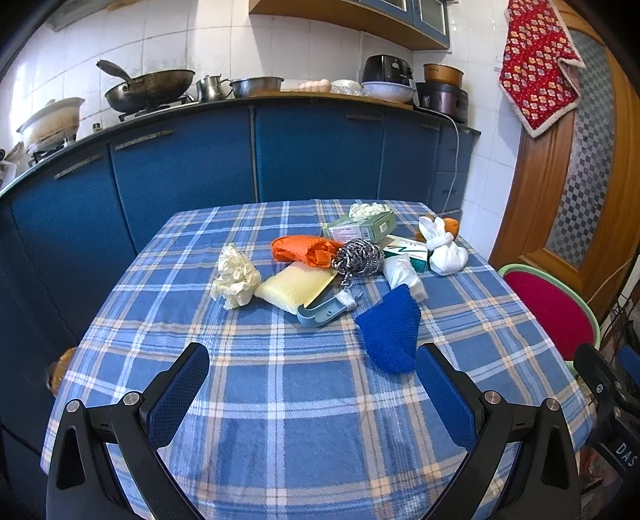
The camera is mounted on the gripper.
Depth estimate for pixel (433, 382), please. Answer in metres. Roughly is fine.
0.09 m.
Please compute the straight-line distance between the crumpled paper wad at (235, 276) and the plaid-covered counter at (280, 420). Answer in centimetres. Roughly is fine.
13 cm.
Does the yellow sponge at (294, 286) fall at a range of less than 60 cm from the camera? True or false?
True.
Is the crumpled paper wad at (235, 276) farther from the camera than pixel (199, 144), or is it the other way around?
Pixel (199, 144).
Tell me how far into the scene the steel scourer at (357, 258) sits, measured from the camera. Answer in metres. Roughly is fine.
0.26 m.
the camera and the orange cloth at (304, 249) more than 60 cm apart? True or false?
False.
